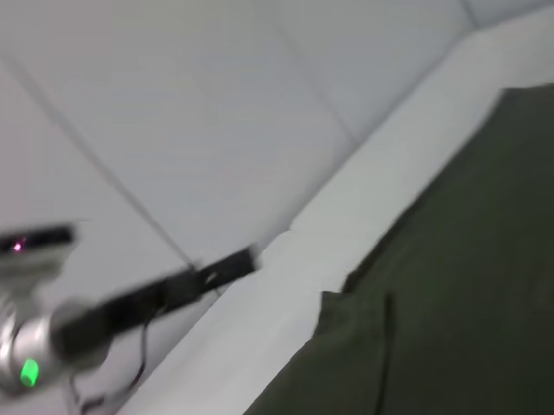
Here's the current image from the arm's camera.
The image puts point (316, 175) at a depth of 1004 mm.
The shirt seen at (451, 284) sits 522 mm from the camera.
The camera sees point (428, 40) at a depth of 1116 mm.
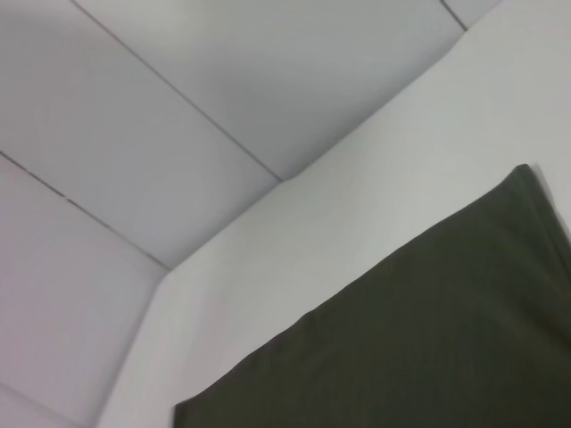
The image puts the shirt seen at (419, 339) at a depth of 464 mm.
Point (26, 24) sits 851 mm from the camera.
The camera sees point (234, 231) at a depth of 1037 mm.
